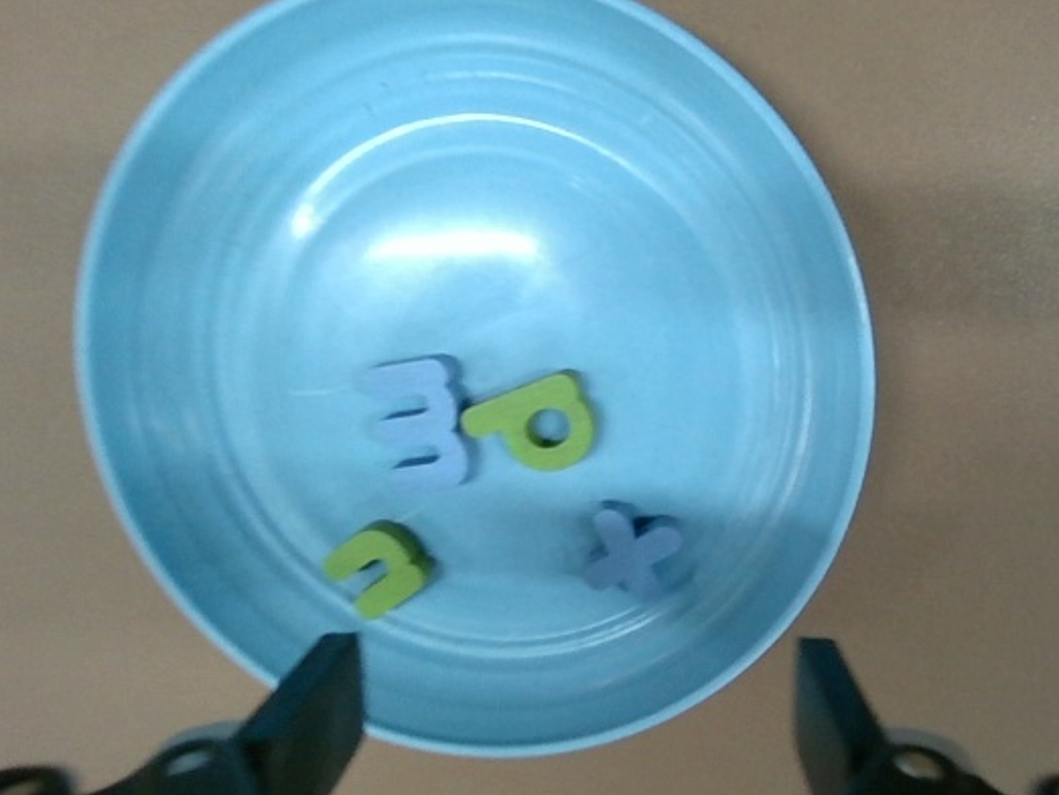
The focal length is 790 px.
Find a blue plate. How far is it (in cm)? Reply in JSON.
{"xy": [479, 96], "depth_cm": 19.3}
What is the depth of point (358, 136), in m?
0.20
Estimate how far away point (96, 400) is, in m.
0.20
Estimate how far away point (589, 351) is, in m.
0.21
